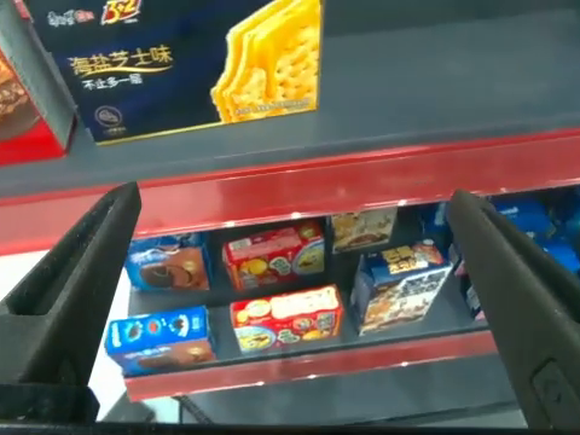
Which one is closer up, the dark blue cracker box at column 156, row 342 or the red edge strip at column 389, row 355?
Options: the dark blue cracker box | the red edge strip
the dark blue cracker box
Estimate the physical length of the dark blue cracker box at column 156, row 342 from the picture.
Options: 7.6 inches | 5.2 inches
5.2 inches
